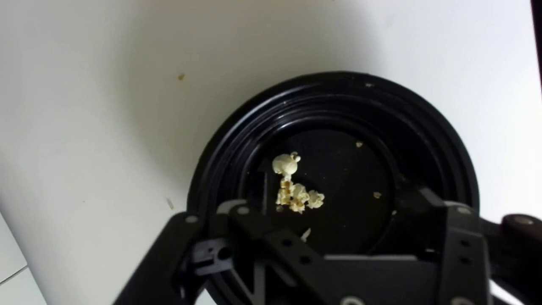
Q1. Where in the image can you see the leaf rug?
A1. I can't spot any leaf rug.

Q2. please estimate depth for the black bowl at column 338, row 165
(in inches) Roughly is fine. Use a full sentence.
A2. In this image, the depth of the black bowl at column 338, row 165 is roughly 9 inches.

Q3. Of the spot at pixel column 344, row 253 and the spot at pixel column 428, row 269, which lies nearer to the camera? Use a full sentence.
A3. Comparing the spot at pixel column 344, row 253 with the spot at pixel column 428, row 269, the nearer to the camera is the spot at pixel column 428, row 269.

